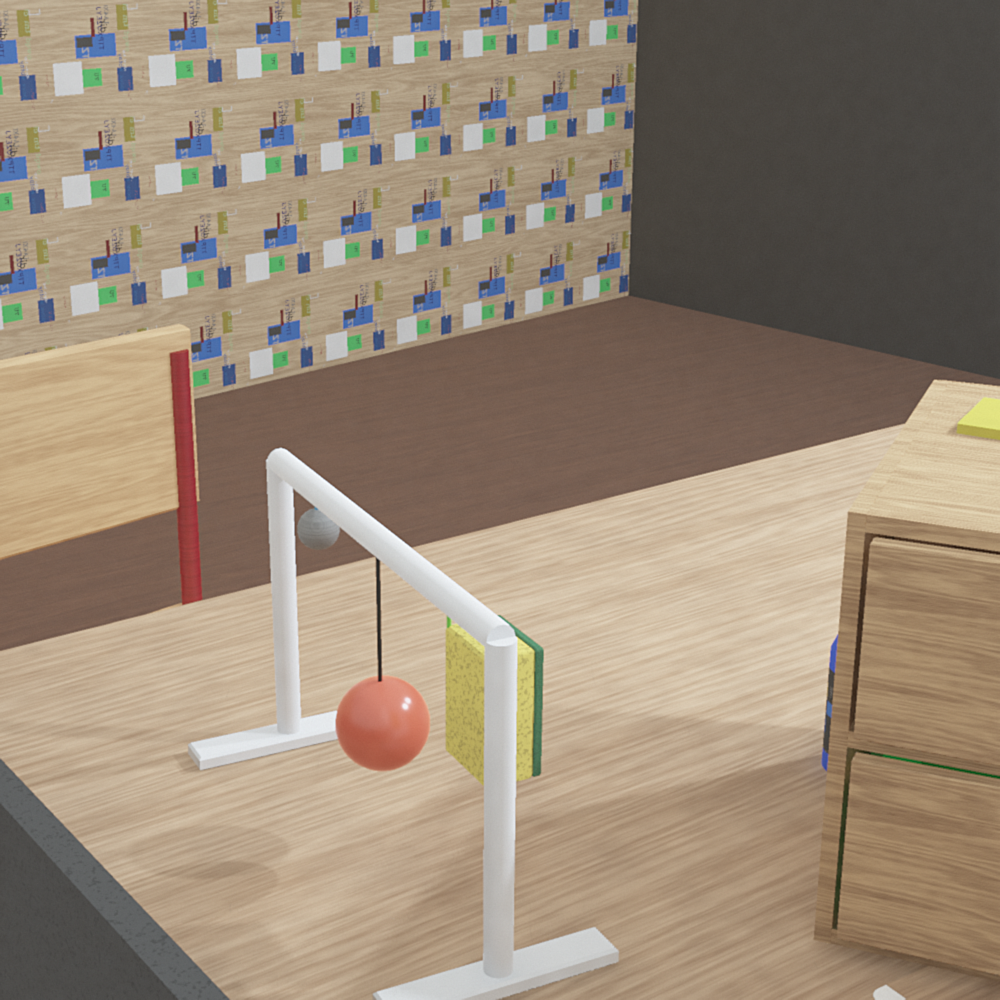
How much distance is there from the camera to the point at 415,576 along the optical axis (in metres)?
1.11

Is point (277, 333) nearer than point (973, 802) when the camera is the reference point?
No

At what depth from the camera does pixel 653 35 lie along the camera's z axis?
5.80 meters

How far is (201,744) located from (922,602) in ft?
2.00

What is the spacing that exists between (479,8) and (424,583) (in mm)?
4496

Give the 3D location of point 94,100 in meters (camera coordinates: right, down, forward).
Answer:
(-1.033, -1.018, 4.473)

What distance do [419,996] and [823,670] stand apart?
0.60 m

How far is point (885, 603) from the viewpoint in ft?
3.47

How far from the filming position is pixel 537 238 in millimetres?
5754

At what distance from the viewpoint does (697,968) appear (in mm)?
1133

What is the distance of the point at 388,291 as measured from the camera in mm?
5348

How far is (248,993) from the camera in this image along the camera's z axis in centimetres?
110.5

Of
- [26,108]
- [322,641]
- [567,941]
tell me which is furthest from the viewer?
[26,108]

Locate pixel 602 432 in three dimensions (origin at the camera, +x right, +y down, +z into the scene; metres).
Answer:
(0.273, -0.179, 4.667)

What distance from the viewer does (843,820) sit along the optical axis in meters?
1.14

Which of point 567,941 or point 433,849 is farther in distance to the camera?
point 433,849

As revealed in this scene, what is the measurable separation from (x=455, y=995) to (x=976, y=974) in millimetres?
336

